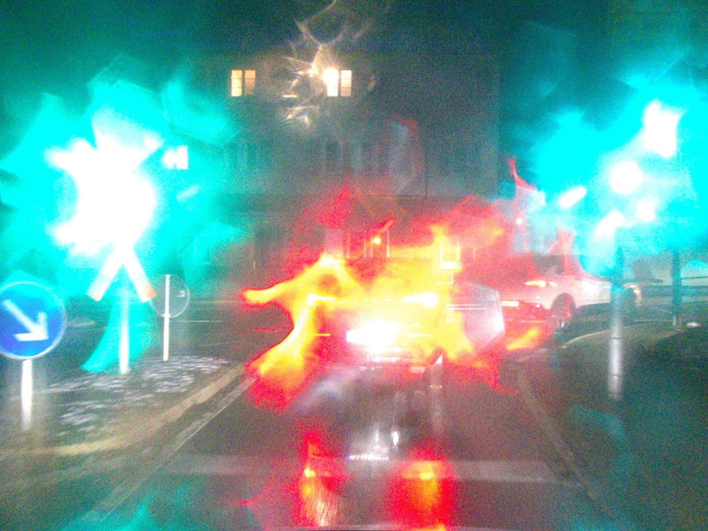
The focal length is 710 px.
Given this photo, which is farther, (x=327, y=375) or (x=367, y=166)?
(x=367, y=166)

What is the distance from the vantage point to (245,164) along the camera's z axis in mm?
30790

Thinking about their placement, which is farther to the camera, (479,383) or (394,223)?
(394,223)

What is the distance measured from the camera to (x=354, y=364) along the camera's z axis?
823 cm

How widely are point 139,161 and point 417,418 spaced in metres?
26.1

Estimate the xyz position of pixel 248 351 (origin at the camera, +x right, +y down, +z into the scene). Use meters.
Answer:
(-1.91, 1.49, 12.97)

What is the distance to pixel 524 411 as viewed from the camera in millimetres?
7614

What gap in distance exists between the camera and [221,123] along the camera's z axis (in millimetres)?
30789

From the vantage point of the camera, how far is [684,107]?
8.34 m

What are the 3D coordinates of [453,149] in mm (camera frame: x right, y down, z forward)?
(4234, -4706, 30493)

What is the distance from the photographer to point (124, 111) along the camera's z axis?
30865 millimetres

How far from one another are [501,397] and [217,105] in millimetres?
25097

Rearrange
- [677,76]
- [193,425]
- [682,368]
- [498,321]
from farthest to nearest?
[498,321] > [682,368] > [677,76] > [193,425]

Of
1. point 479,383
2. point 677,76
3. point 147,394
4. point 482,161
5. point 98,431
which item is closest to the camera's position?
point 98,431

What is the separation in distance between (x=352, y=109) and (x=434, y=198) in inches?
199

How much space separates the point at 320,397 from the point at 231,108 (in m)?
24.2

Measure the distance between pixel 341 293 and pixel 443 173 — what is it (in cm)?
2276

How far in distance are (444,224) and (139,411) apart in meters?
24.8

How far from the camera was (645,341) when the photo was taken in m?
14.2

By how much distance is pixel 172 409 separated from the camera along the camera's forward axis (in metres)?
6.96

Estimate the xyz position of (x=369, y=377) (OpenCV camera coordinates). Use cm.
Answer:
(18, 123, 821)

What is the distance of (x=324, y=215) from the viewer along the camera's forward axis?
30581mm

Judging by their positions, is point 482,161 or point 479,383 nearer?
point 479,383
